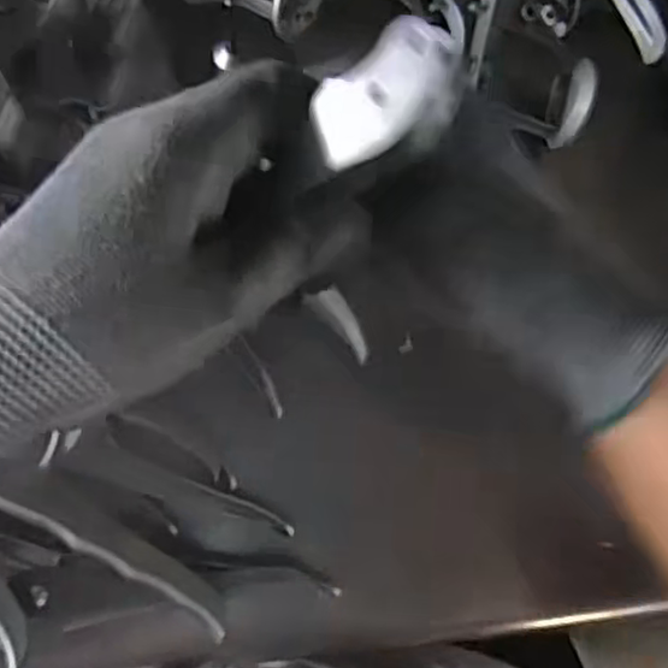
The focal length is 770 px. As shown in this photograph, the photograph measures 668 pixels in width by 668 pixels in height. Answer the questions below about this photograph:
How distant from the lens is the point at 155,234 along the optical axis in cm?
18.8

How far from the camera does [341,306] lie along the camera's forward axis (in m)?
0.303

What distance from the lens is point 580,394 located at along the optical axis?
0.774 feet

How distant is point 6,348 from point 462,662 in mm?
330

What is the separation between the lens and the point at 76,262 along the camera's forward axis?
0.600 feet

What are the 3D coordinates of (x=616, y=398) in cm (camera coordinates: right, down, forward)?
(8.7, 2.0, 22.9)

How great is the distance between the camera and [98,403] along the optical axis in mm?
191

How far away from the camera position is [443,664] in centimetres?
41.1

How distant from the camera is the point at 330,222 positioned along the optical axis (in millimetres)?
220

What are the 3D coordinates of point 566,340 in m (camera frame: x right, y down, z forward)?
(0.071, 0.002, 0.229)

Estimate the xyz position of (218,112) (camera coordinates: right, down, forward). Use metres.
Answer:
(-0.028, -0.056, 0.200)

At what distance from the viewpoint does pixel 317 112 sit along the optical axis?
0.213m

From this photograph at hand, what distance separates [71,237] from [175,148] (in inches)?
1.28

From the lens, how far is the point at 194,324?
0.193 metres
